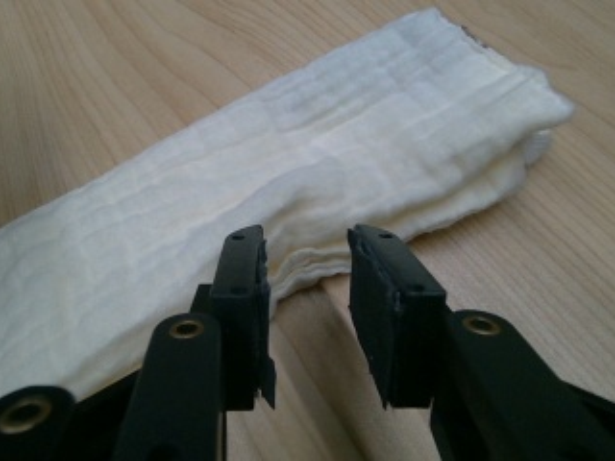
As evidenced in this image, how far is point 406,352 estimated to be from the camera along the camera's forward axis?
0.071 m

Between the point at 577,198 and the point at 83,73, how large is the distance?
0.630 ft

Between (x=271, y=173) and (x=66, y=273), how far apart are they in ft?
0.197

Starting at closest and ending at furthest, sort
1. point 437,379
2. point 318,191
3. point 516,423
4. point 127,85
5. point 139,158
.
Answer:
point 516,423 → point 437,379 → point 318,191 → point 139,158 → point 127,85

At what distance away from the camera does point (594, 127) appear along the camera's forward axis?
0.493 feet

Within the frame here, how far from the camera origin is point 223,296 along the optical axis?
6.8 cm

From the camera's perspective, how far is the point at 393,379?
7.2 centimetres

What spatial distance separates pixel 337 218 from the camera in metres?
0.105

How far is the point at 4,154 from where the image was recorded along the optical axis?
0.152 metres

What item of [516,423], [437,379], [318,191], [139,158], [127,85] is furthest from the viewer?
[127,85]

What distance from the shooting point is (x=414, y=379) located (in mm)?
72

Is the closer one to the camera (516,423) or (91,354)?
(516,423)

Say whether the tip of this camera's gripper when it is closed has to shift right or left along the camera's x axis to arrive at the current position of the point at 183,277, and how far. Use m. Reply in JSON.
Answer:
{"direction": "left", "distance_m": 0.028}

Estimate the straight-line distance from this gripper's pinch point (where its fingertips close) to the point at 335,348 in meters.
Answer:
0.028

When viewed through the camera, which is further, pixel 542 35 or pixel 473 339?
pixel 542 35

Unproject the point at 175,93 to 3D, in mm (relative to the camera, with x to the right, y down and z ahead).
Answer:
(-53, -55, 164)

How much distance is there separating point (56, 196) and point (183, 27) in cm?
9.5

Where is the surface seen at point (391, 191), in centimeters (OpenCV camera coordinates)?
(2.1, -1.0, 10.7)

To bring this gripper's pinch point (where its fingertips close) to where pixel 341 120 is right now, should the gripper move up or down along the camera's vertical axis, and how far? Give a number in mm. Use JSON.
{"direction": "up", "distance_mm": 41}

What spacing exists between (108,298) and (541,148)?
5.45 inches

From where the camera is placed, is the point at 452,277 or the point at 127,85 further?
the point at 127,85

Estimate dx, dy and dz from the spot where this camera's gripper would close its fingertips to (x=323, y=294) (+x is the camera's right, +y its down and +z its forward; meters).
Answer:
(0.005, 0.011, 0.002)

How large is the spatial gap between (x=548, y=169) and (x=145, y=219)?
0.419 feet

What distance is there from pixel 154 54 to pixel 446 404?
17.3 cm

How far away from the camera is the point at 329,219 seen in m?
0.105

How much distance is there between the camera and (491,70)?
0.431 feet

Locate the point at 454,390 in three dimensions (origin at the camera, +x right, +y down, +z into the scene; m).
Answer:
(0.023, 0.025, 0.067)
